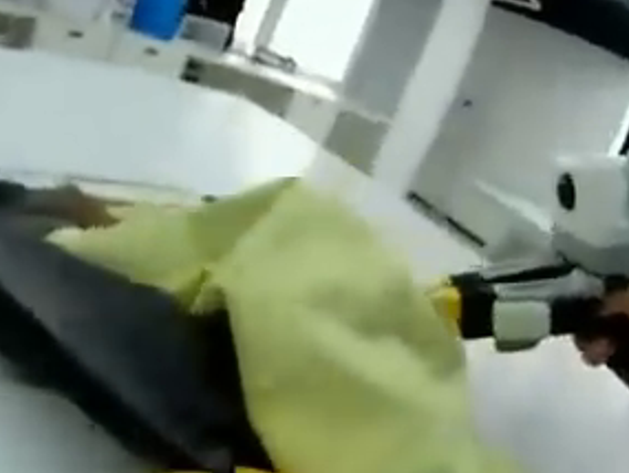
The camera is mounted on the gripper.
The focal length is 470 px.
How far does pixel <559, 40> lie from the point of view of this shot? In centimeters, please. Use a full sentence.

The estimated depth of pixel <559, 40> from the camera is 429.9 cm.

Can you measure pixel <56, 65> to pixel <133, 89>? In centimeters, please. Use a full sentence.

As the crow flies, pixel <56, 65> to pixel <133, 89> is 15.6 cm.

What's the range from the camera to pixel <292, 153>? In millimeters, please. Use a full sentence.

The depth of pixel <292, 153> is 727 mm.

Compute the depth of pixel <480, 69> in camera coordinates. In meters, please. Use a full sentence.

Seen from the camera, pixel <480, 69> lies at a depth of 4.875 m.

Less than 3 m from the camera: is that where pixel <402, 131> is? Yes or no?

No

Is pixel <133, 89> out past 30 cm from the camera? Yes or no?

Yes

